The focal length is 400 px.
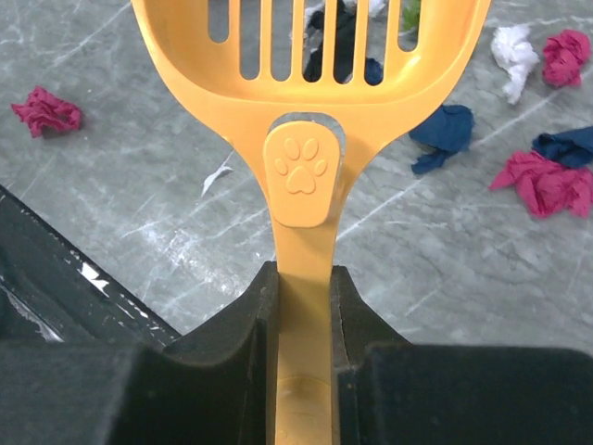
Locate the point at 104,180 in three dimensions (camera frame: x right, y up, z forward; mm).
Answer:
(-168, 37, 364)

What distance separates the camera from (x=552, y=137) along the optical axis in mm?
261

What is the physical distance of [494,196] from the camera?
29.2 cm

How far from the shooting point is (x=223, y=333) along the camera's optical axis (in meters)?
0.083

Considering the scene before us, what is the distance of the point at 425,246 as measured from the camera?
29.9 cm

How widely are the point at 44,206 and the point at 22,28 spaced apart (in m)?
0.177

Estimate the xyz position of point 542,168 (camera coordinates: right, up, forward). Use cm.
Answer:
(17.2, 3.8, 26.8)

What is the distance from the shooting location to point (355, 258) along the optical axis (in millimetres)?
310

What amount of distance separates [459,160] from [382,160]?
0.059 m

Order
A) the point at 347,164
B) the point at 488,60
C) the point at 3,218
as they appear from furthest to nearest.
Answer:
the point at 3,218, the point at 488,60, the point at 347,164

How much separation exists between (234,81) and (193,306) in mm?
237

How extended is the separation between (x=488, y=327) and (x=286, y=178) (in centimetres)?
24.4

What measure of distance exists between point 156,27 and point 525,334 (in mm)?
295

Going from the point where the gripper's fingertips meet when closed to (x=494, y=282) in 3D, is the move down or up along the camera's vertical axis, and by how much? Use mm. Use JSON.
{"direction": "down", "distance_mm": 26}

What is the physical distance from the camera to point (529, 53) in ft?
0.923

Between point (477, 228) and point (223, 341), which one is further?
point (477, 228)

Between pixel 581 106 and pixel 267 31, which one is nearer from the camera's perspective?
pixel 267 31

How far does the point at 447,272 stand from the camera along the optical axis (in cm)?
29.4

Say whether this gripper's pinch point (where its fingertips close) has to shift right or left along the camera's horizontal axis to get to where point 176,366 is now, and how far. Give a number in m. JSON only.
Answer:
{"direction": "left", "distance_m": 0.017}

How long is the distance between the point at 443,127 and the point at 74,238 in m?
0.322

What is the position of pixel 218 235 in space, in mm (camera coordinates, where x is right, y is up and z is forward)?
(-64, -10, 336)

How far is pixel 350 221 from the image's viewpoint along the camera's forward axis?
1.028 feet

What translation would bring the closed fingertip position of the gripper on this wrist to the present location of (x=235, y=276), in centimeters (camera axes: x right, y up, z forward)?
(-5.3, -2.6, 18.0)

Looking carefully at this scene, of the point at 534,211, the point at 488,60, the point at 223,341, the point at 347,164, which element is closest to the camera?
the point at 223,341

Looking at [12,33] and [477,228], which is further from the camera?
[12,33]

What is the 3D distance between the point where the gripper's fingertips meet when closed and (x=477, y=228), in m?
0.195

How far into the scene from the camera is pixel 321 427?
136 mm
